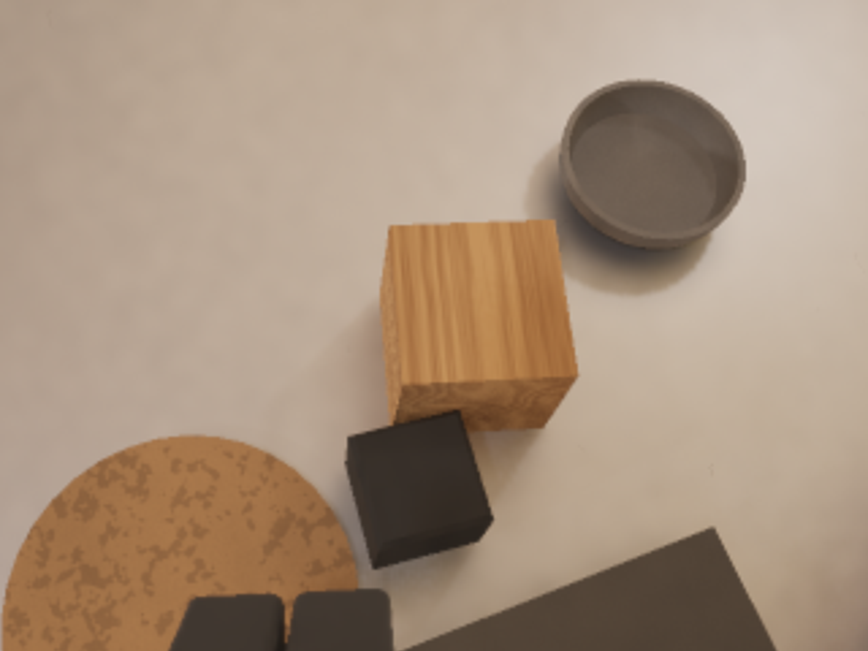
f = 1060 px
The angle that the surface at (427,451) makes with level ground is 0°.
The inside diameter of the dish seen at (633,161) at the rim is 52 mm.
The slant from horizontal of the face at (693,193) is 0°.
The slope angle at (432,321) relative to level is 0°.
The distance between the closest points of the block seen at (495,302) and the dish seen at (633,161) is 26 mm.
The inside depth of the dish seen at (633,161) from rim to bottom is 11 mm.
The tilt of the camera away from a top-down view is 23°.
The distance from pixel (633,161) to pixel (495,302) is 94 mm.
